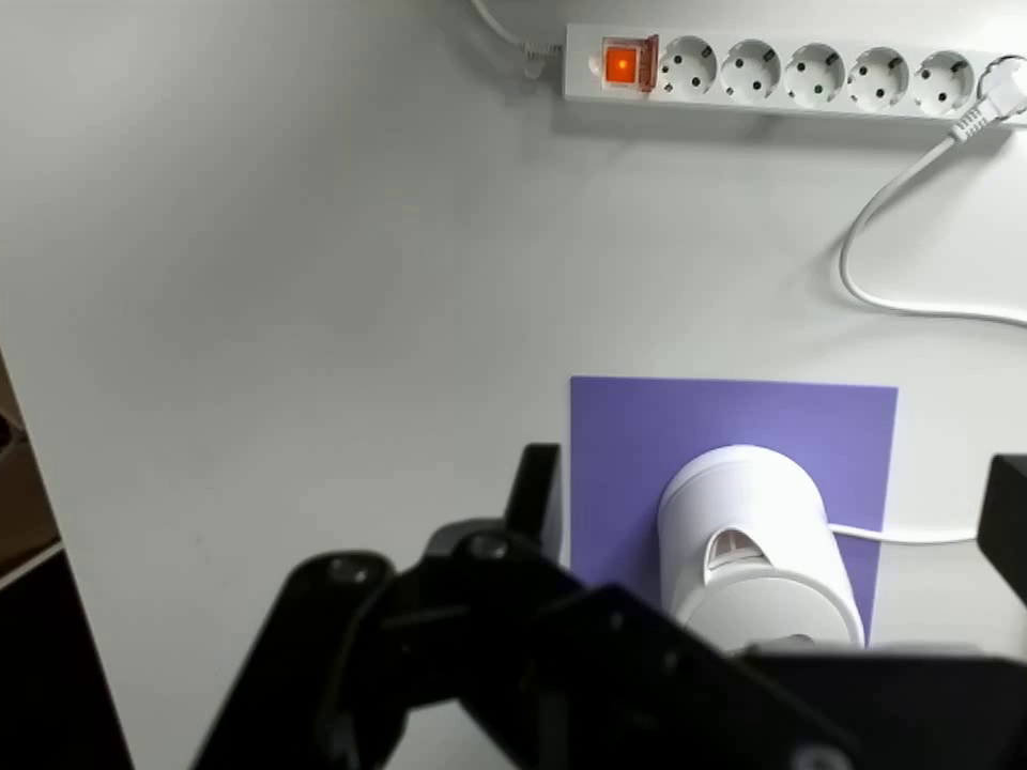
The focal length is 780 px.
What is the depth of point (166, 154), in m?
0.594
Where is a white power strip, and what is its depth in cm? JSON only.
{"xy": [689, 67], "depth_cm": 53.7}
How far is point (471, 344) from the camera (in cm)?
62.4
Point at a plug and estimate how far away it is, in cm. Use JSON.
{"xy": [1007, 87], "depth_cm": 51.1}
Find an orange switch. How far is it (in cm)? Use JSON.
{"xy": [622, 57], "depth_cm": 52.9}
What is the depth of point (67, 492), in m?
0.683
